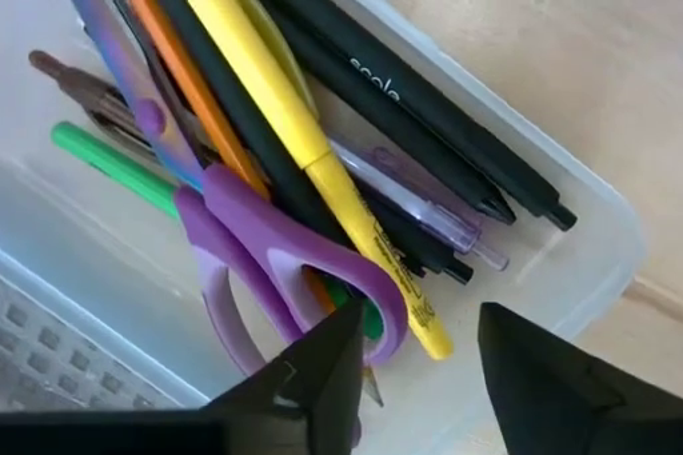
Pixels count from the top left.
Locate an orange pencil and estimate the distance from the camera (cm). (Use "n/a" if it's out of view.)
[202, 100], 11.7 centimeters
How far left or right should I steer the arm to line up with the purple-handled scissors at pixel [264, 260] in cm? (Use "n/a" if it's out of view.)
Left by 4.2 centimeters.
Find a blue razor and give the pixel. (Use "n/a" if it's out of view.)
n/a
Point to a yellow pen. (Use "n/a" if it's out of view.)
[312, 174]
